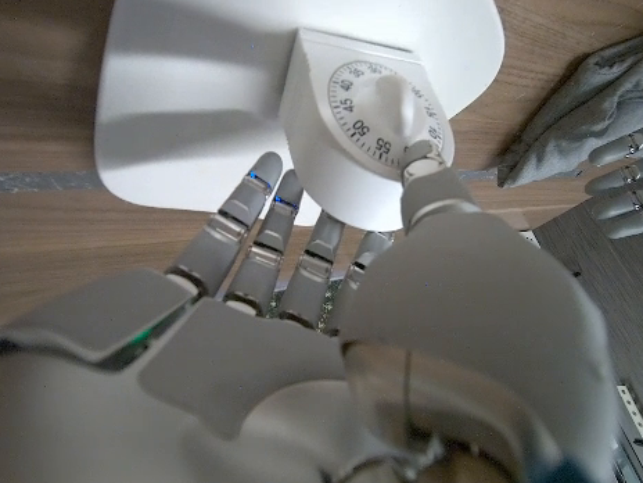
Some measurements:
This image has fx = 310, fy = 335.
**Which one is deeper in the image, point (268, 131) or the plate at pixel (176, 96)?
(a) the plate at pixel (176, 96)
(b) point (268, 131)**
b

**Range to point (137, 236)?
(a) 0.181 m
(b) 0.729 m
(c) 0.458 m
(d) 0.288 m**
d

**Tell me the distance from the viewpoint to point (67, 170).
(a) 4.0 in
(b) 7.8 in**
b

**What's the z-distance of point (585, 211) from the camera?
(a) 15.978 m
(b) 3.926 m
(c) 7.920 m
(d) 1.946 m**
d

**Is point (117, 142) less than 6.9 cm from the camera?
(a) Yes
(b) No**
b

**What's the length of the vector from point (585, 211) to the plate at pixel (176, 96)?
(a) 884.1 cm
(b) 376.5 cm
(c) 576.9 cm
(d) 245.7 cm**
d

